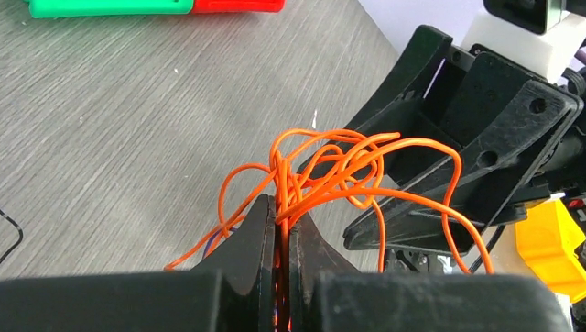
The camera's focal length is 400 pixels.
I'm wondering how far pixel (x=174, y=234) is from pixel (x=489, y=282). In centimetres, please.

Straight line: 26.8 cm.

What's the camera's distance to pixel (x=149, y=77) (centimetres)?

It's about 30.7 cm away.

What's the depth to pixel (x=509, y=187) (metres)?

Looks like 0.203 m.

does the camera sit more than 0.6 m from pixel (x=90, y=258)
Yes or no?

No.

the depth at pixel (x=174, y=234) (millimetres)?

Close to 280 mm.

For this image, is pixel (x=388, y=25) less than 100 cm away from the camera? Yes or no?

Yes.

